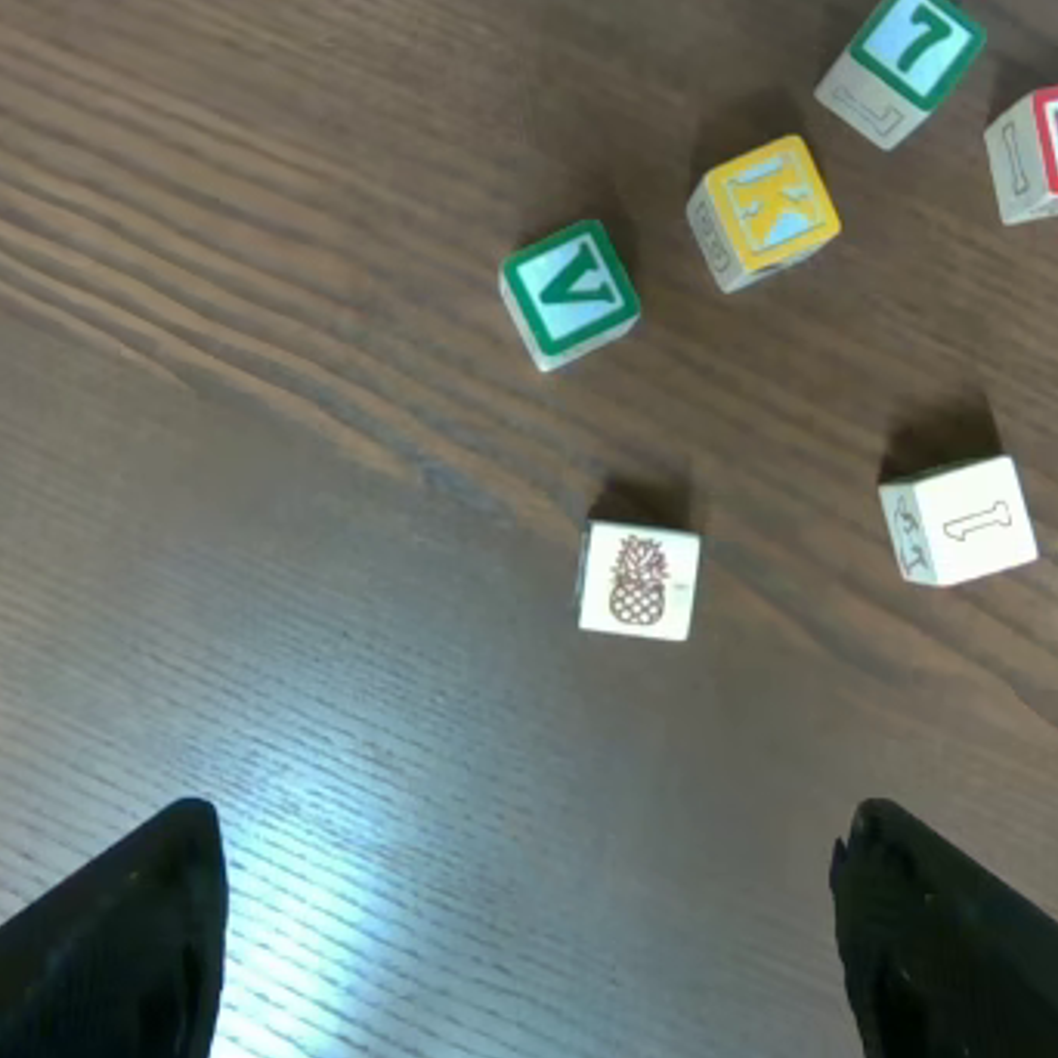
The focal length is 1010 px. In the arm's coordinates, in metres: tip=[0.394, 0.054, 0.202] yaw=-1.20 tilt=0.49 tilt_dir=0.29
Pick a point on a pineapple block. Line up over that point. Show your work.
Pineapple block: at (638, 580)
Going straight down, the gripper lands at: (487, 636)
Offset right in the picture ~ 0.041 m
Offset up in the picture ~ 0.020 m
Picture right, in the arm's axes = (cos(yaw), sin(yaw)) = (cos(-1.20), sin(-1.20)) = (0.362, -0.932)
Picture up, in the arm's axes = (-sin(yaw), cos(yaw)) = (0.932, 0.362)
Move = offset right * picture right + offset up * picture up = 0.041 * (0.362, -0.932) + 0.020 * (0.932, 0.362) = (0.033, -0.031) m
New position = tip + move = (0.394, 0.054) + (0.033, -0.031) = (0.427, 0.023) m
Distance to move = sqrt(0.033**2 + (-0.031)**2) = 0.045 m
Lined up already (within 0.02 m)? 0.045 >= 0.02, so no
